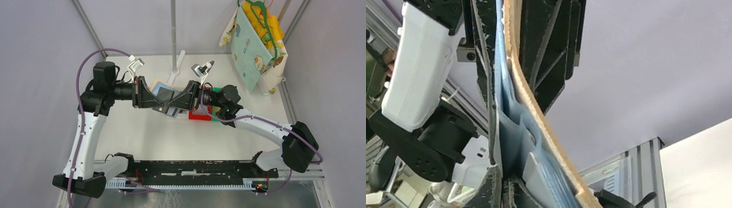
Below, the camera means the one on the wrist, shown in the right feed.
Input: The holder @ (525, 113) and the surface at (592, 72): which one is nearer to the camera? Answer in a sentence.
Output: Comparing how far the holder @ (525, 113) and the surface at (592, 72) are from the camera, the nearer is the holder @ (525, 113).
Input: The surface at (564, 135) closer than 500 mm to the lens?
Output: no
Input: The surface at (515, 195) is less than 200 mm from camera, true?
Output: yes
